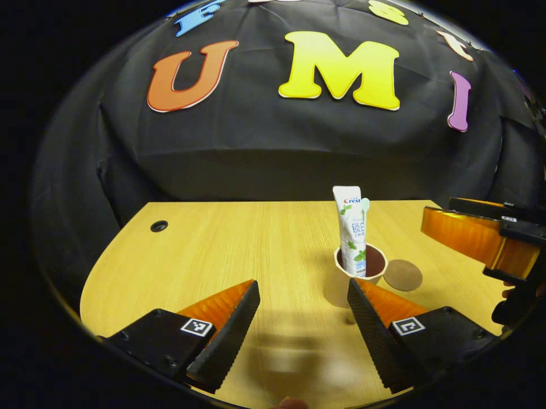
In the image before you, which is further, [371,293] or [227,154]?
[227,154]

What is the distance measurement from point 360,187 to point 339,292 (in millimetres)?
440

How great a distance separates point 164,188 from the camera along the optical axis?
1.810 feet

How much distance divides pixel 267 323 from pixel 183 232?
0.334 metres

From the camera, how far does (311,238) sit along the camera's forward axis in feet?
1.402

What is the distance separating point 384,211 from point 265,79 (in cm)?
58.5

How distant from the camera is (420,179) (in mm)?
520

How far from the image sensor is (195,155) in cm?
48.8

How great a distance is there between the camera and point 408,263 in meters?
0.303

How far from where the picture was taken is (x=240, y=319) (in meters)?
0.096

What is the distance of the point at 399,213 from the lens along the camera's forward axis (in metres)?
0.503

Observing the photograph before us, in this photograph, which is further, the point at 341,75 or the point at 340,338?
the point at 341,75

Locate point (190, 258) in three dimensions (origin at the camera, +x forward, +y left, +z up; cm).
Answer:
(35.4, 18.4, -13.0)

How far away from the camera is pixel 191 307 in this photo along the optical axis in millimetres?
94

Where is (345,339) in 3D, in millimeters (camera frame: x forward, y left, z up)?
(183, -94, -230)

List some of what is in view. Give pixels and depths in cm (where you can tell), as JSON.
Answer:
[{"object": "beige cup", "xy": [338, 288], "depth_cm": 22.3}, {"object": "pale toothbrush", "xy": [365, 204]}, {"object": "round brown coaster", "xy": [402, 275], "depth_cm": 27.8}, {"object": "wooden desktop", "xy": [217, 244], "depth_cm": 40.1}, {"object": "white toothpaste tube", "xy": [351, 233], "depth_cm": 20.0}]

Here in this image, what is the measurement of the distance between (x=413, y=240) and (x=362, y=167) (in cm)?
29.9

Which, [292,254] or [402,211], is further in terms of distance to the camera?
[402,211]
